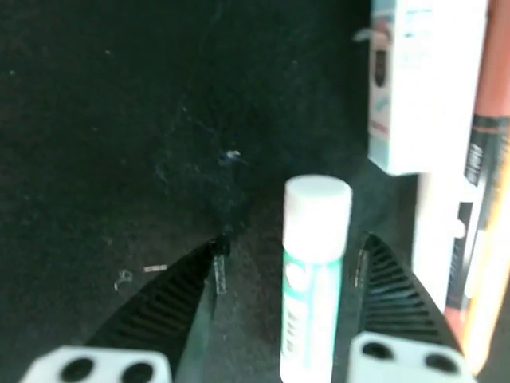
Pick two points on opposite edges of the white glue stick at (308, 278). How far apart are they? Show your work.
Physical size ≈ 2.1 cm
Edges: (282, 277), (340, 281)
Size in the image = sqrt((340 - 282)^2 + (281 - 277)^2) = 58 px
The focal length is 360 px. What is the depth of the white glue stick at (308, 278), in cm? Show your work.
Depth = focal length * physical size / size in the image = 360 * 2.1 / 58 = 13.0 cm
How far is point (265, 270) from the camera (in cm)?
15.9
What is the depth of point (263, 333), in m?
0.171
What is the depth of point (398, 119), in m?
0.114
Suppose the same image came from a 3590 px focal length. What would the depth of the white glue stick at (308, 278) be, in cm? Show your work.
Depth = focal length * physical size / size in the image = 3590 * 2.1 / 58 = 130.0 cm
